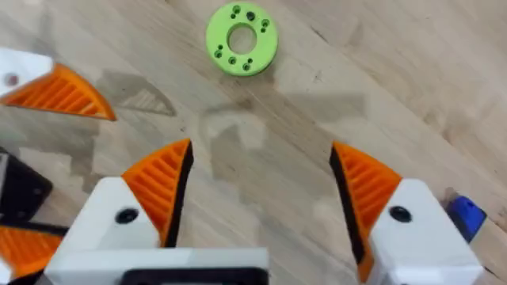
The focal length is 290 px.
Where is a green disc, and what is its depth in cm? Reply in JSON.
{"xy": [240, 14], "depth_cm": 35.1}
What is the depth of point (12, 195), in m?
0.382
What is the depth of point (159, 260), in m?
0.093
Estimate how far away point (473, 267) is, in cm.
9.5
